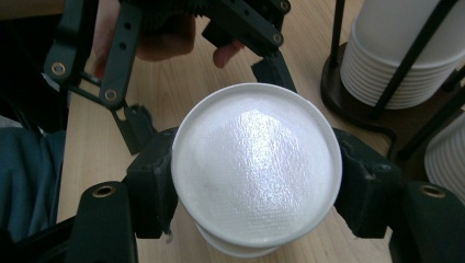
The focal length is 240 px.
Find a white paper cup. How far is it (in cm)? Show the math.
Position in the image: (257, 164)
Edges: (212, 94), (300, 236)
Apparent size = √((300 - 212)² + (236 - 94)²) = 167 px
Real size ≈ 5.3 cm
Depth = focal length · real size / apparent size = 240 · 5.3 / 167 = 7.6 cm
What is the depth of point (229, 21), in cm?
13.9
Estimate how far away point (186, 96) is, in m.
0.263
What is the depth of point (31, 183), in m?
0.237
